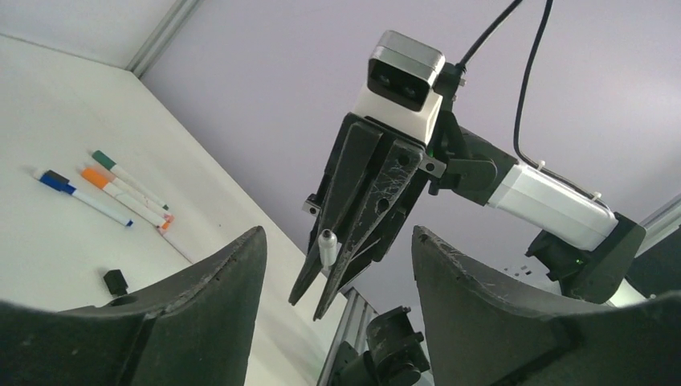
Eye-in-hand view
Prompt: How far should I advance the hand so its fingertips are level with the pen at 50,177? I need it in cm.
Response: 18 centimeters

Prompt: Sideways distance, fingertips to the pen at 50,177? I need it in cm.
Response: Left: 32 centimeters

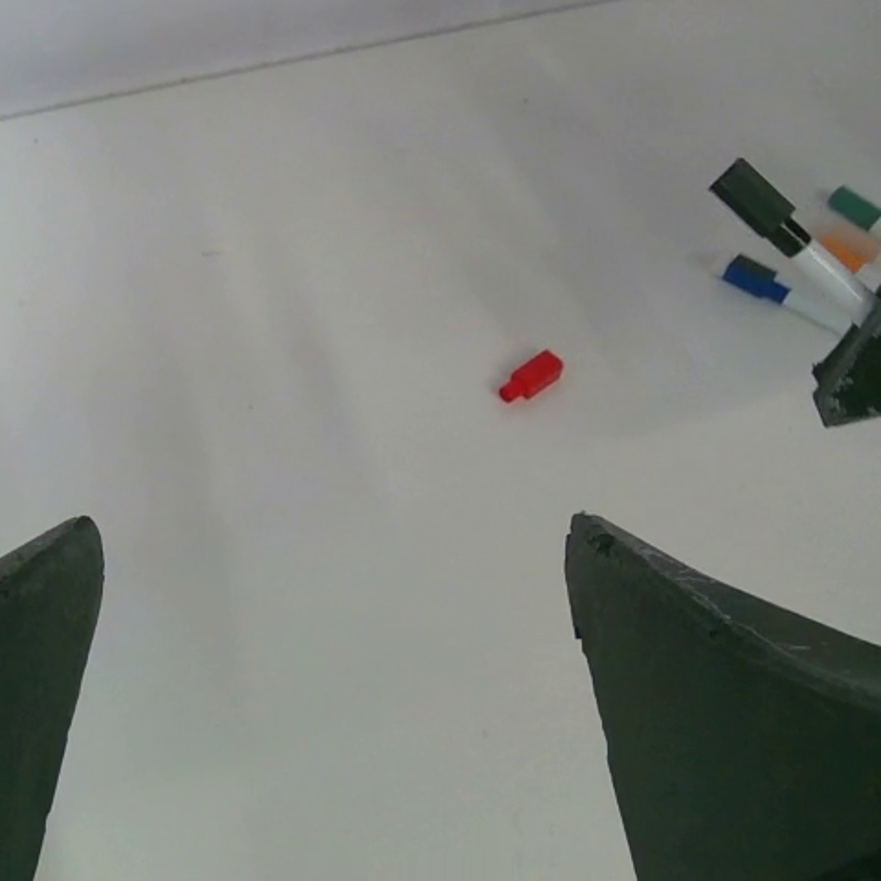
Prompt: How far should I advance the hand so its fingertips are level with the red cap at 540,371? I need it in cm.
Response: 19 centimeters

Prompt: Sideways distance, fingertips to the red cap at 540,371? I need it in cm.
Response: Right: 10 centimeters

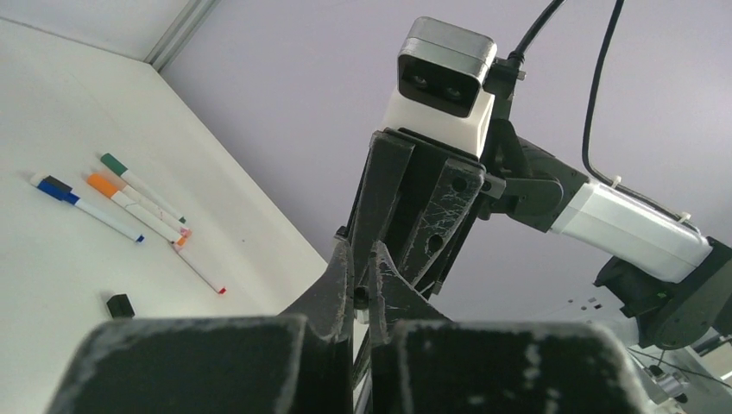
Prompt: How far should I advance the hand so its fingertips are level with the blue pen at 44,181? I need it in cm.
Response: 16 centimeters

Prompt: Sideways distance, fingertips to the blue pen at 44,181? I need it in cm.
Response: Left: 31 centimeters

